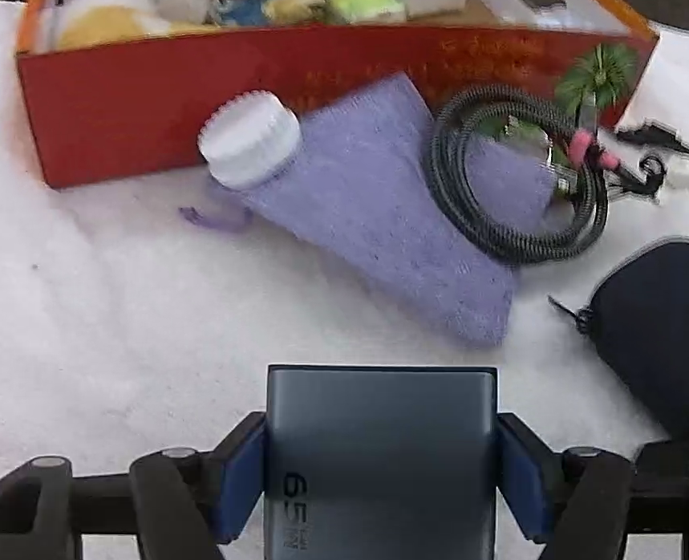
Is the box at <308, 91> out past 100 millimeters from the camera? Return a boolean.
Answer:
True
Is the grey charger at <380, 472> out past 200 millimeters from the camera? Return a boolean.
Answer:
False
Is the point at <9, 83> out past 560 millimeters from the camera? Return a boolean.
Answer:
False
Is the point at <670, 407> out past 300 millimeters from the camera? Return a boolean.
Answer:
False
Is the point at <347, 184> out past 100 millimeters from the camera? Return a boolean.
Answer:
True
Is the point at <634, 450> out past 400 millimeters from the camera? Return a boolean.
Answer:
False
